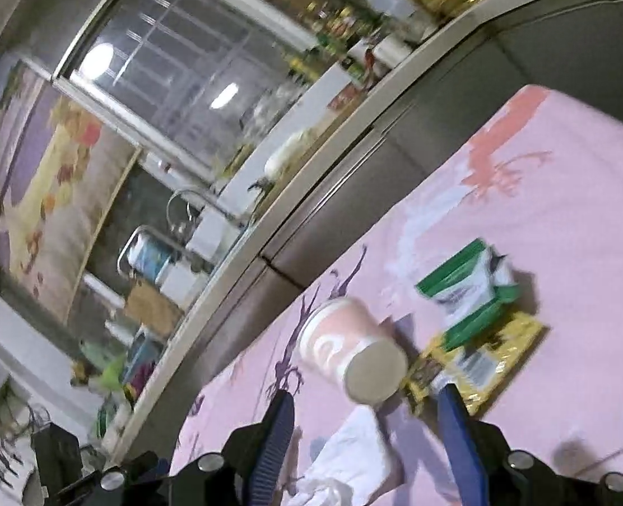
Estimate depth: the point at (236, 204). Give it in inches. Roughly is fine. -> approximately 49 in
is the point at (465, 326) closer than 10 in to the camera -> yes
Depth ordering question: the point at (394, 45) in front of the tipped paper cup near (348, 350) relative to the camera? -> no
